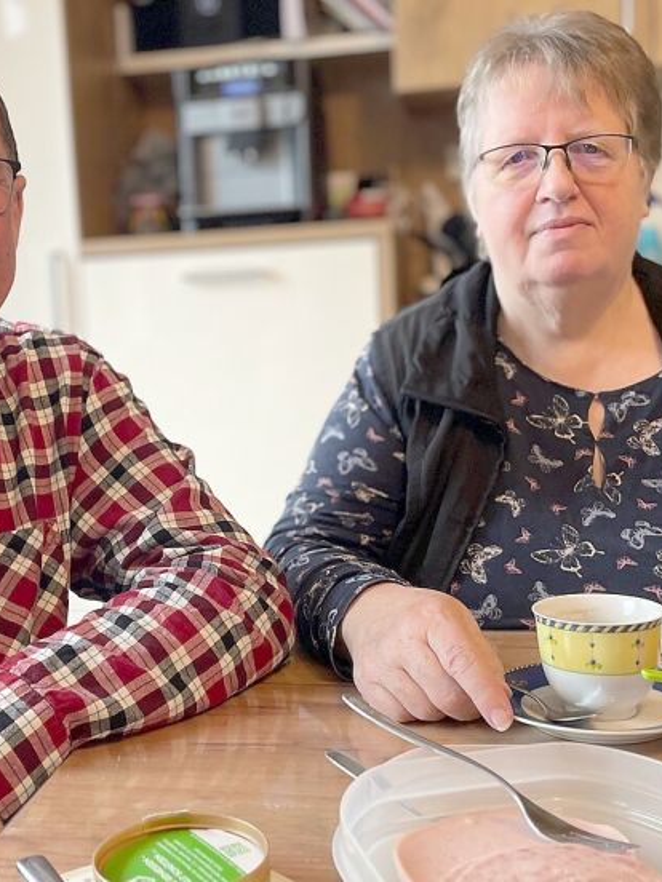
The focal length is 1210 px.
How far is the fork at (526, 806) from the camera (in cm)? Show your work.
Edges: (341, 693), (632, 852)
Physical size: about 19.5 cm
Size in the image = sqrt((632 - 341)^2 + (852 - 693)^2) = 332 px
Distance = focal length * physical size / size in the image = 1210 * 19.5 / 332 = 71.1 cm
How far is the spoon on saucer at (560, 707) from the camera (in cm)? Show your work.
Edges: (520, 702), (595, 715)
Physical size: about 6.0 cm
Size in the image = sqrt((595 - 520)^2 + (715 - 702)^2) = 76 px
Distance = focal length * physical size / size in the image = 1210 * 6.0 / 76 = 95.5 cm
